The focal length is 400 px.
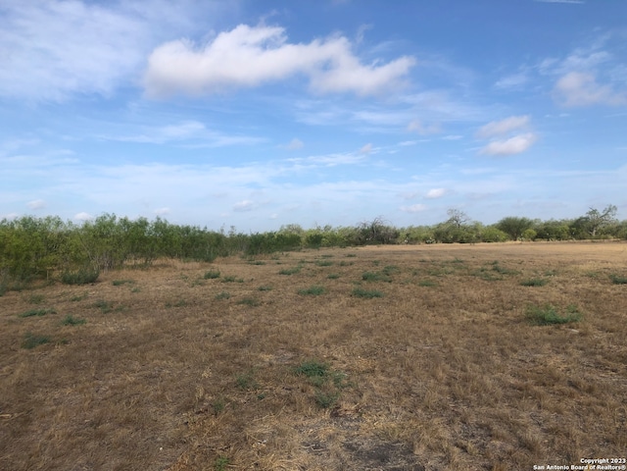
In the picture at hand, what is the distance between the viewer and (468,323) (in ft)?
25.1

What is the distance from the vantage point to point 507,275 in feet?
47.9

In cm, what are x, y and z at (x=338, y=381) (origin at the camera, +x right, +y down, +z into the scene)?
(30, 178, 486)

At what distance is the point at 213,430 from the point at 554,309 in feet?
24.7

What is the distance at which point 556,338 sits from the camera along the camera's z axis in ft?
21.2

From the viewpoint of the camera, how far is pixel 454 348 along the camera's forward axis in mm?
6020

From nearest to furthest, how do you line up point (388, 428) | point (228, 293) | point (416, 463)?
point (416, 463), point (388, 428), point (228, 293)

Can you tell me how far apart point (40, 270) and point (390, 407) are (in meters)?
16.5

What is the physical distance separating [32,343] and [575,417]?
7.89 meters

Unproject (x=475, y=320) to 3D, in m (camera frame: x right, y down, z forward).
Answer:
(3.19, 1.67, 7.84)

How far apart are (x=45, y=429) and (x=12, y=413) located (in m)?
0.72

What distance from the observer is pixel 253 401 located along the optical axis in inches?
171

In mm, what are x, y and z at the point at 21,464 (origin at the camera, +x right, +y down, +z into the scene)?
(-2393, 1872, 3258)

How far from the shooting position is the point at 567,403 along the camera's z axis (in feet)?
13.3

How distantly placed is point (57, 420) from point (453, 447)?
3.78m

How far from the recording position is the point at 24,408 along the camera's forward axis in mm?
4309

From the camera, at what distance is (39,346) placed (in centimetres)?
670

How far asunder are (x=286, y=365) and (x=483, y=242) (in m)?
61.7

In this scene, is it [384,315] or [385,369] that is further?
[384,315]

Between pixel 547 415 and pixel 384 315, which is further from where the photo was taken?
pixel 384 315

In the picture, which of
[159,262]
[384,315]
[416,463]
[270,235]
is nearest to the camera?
[416,463]

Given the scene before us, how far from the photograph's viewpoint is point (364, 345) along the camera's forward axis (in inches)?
251

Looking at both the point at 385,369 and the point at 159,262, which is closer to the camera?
the point at 385,369
